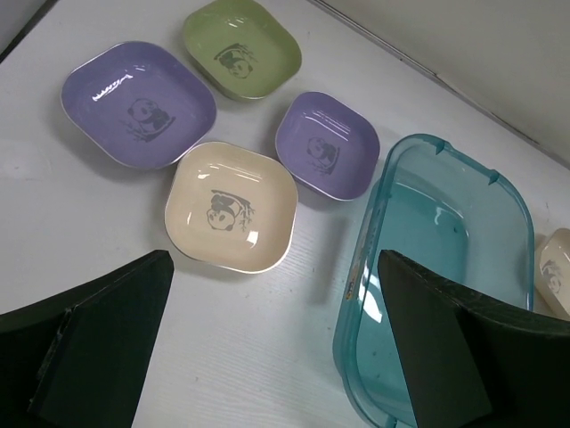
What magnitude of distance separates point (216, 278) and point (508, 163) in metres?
0.57

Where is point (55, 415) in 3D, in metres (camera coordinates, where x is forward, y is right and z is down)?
(0.078, -0.052, 0.044)

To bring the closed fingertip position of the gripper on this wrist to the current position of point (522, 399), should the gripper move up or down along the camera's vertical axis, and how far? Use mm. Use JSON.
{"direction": "down", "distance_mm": 17}

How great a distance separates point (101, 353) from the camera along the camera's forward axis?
0.10 metres

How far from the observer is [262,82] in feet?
1.60

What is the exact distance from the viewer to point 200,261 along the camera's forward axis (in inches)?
15.53

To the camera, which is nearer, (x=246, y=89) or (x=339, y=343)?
(x=339, y=343)

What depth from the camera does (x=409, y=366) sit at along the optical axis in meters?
0.12

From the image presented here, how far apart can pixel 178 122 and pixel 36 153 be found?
0.15 m

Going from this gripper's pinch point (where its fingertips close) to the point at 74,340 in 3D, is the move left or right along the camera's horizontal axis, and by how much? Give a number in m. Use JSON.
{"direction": "left", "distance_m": 0.045}

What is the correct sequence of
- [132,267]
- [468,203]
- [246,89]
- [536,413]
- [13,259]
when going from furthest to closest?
[468,203] > [246,89] > [13,259] > [132,267] > [536,413]

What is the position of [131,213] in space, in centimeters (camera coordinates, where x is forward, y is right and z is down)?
(38.1, -17.2, -0.6)

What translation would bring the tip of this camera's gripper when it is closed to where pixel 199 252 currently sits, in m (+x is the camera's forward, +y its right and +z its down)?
(0.245, -0.094, 0.022)

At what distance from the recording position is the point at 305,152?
483 millimetres

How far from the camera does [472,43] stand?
581 millimetres

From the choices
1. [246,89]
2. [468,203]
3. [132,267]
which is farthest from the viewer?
[468,203]

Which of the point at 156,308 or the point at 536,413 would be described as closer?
the point at 536,413

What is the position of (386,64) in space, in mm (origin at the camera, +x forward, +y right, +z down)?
(596, 170, -266)

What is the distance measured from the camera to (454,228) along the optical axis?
0.55 meters

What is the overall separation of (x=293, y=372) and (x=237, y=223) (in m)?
0.18

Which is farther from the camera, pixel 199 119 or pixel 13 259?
pixel 199 119

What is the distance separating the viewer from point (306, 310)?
42.3 cm

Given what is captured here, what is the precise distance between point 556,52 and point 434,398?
0.68m

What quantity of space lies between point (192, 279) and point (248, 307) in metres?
0.07

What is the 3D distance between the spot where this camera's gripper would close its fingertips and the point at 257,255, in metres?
0.27

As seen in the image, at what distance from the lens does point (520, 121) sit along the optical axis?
0.69m

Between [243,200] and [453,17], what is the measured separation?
18.00 inches
